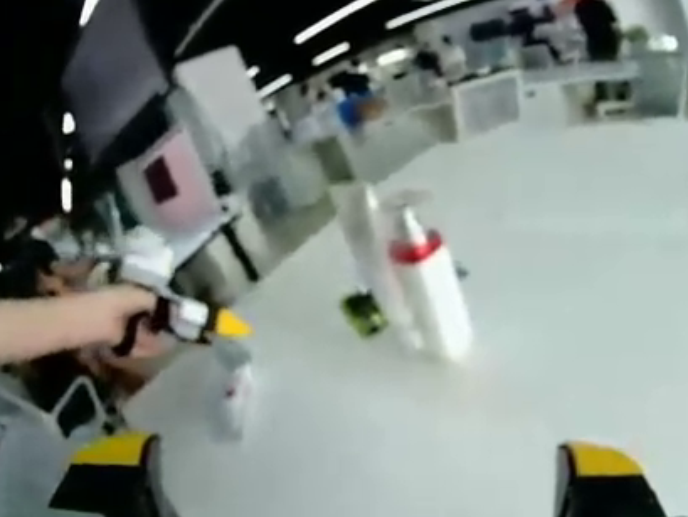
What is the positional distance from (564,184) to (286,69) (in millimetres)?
5080

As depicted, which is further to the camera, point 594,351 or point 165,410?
point 165,410

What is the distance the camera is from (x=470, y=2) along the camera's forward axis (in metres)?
3.412

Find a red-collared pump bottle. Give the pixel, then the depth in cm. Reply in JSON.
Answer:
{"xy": [429, 288], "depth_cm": 29.0}

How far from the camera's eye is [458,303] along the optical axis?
1.005 ft

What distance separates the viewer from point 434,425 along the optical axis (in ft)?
0.884

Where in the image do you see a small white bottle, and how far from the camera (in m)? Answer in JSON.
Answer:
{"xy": [232, 389], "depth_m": 0.388}

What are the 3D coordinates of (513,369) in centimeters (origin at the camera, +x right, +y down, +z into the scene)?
(15.1, 9.8, 28.2)

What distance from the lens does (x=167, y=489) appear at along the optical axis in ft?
1.008

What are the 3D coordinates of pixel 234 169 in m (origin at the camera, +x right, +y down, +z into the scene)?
(-1.377, -1.132, 4.264)

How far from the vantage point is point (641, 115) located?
1.392m

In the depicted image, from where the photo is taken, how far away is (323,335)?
45.6 cm

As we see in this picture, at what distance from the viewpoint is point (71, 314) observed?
12.16 inches

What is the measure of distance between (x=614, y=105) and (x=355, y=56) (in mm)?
3698

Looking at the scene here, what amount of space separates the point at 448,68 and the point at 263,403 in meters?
4.687

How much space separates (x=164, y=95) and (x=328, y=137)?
2910 millimetres

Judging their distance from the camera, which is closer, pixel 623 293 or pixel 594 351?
pixel 594 351

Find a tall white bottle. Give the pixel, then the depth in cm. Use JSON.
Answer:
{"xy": [367, 260], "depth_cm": 32.8}

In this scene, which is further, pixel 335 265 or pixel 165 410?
pixel 335 265

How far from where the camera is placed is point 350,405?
0.331 m
